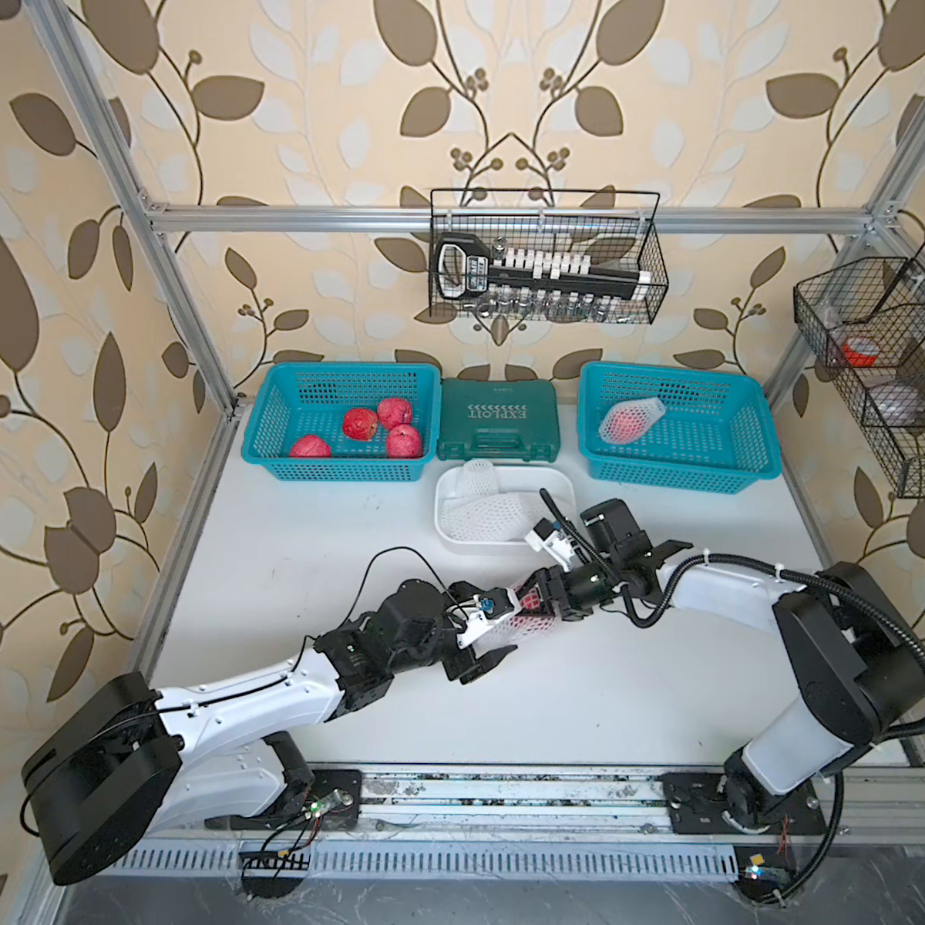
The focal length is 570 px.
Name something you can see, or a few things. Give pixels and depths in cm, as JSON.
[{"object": "green plastic tool case", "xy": [479, 419], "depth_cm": 114.0}, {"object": "aluminium base rail", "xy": [347, 805], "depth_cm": 74.4}, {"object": "red object in wire basket", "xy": [861, 352], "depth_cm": 82.2}, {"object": "black white tool in basket", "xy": [513, 279], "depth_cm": 84.8}]
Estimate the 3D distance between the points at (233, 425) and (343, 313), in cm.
35.8
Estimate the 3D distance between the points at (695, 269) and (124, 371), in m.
0.994
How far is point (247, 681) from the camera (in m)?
0.525
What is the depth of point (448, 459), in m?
1.115
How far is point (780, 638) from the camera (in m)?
0.496
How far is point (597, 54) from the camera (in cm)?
77.4
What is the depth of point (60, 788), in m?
0.429
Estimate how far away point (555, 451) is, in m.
1.109
